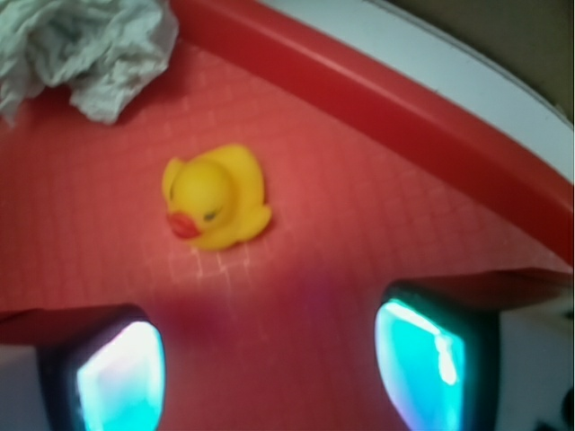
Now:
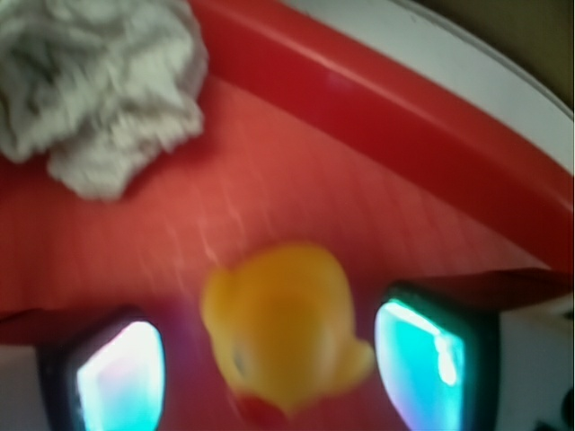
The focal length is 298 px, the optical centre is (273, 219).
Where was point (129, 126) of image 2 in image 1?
[122, 69]
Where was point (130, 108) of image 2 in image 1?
[124, 57]
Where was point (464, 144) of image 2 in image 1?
[347, 75]
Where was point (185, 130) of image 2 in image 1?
[157, 70]
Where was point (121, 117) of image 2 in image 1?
[118, 63]
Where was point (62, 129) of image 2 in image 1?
[80, 68]
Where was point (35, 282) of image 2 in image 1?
[58, 181]
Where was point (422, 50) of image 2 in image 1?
[349, 20]
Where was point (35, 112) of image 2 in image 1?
[64, 59]
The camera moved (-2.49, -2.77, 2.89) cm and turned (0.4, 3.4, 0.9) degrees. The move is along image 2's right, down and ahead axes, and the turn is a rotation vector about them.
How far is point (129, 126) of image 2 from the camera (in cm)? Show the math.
Match in image 1: (122, 69)
Lens distortion: too large to triangulate
Depth by eye ≈ 6.0 cm
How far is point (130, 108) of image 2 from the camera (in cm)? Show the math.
Match in image 1: (124, 57)
Lens distortion: too large to triangulate
Depth by eye ≈ 5.8 cm
